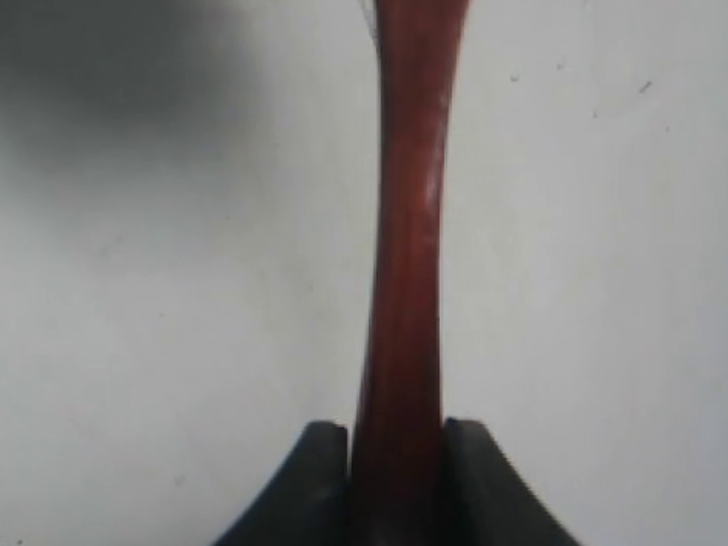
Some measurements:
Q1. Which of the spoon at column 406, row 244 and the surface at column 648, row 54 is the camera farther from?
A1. The surface at column 648, row 54.

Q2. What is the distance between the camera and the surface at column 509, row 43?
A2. 25.4 centimetres.

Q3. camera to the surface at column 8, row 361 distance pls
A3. 19.2 centimetres.

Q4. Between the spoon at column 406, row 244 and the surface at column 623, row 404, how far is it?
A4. 32.4 centimetres.

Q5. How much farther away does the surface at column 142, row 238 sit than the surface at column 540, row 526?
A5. 11.7 centimetres.

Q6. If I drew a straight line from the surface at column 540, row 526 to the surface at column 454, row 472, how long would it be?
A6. 1.6 centimetres.

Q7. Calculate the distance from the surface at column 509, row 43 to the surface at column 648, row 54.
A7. 8.0 centimetres.

